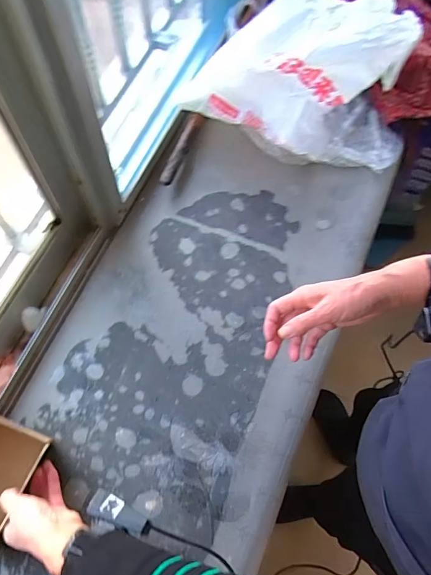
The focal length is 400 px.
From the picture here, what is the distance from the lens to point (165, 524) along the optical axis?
1.642 feet

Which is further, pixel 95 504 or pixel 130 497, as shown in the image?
pixel 130 497

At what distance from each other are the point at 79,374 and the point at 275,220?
0.436 m

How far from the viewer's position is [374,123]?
0.850m

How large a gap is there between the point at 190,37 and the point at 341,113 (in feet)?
1.472

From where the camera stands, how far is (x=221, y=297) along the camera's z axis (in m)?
0.674

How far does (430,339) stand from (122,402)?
41.9 centimetres

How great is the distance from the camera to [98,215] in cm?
69.8

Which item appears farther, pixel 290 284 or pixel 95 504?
pixel 290 284

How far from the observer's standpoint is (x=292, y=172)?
0.811 meters

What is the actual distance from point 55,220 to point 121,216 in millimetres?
125

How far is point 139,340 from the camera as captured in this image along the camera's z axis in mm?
635

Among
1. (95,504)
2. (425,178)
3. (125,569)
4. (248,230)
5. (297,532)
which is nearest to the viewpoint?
(125,569)

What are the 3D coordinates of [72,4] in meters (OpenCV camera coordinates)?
(-0.256, -0.489, 0.777)

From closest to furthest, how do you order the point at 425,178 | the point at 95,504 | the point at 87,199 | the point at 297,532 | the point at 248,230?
the point at 95,504 → the point at 87,199 → the point at 248,230 → the point at 297,532 → the point at 425,178

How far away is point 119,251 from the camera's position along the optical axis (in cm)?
70.7

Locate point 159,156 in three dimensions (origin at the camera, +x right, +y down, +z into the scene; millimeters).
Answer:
(-109, -236, 785)

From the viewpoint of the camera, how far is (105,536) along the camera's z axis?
358 millimetres

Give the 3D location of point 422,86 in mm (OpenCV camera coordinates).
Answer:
(377, -358, 828)

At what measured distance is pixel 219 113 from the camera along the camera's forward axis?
2.548ft

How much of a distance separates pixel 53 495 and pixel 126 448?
0.122m

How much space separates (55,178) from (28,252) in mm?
229

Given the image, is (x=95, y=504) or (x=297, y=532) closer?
(x=95, y=504)
